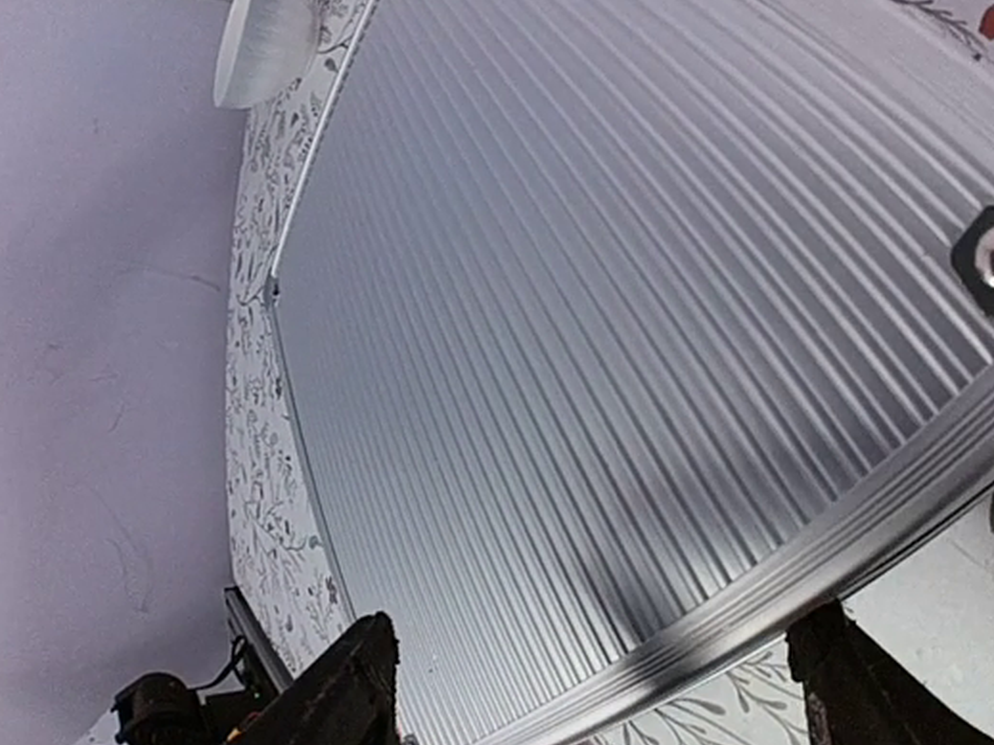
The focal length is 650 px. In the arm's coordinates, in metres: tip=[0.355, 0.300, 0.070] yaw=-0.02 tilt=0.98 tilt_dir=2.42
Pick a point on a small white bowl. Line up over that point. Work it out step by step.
Small white bowl: at (269, 45)
Going straight down, the gripper lands at: (686, 616)
Gap right in the image ~ -0.345 m
Gap up in the image ~ 0.281 m
Image right, in the arm's axes = (cos(yaw), sin(yaw)) = (cos(-0.02), sin(-0.02)) = (1.000, -0.020)
Image up, in the arm's axes = (-sin(yaw), cos(yaw)) = (0.020, 1.000)
Move = gap right * image right + gap up * image up = -0.345 * (1.000, -0.020) + 0.281 * (0.020, 1.000) = (-0.339, 0.288) m
Goal = tip + move = (0.355, 0.300) + (-0.339, 0.288) = (0.016, 0.588) m
Length of the move = sqrt((-0.339)**2 + 0.288**2) = 0.445 m
Lined up to begin with (within 0.02 m)? 0.445 >= 0.02, so no
